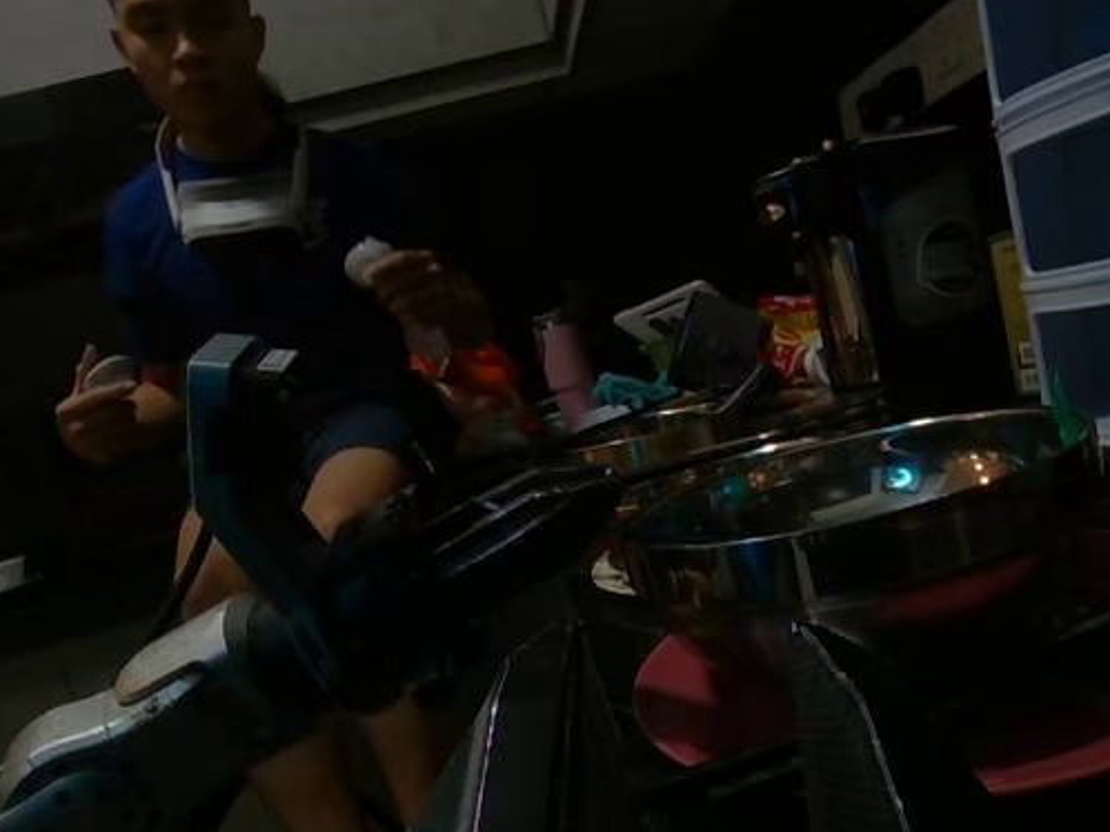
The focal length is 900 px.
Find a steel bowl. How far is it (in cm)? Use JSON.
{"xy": [933, 517], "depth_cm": 24.8}
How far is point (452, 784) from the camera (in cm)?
7.8
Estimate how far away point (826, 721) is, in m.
0.092
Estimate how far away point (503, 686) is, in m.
0.089
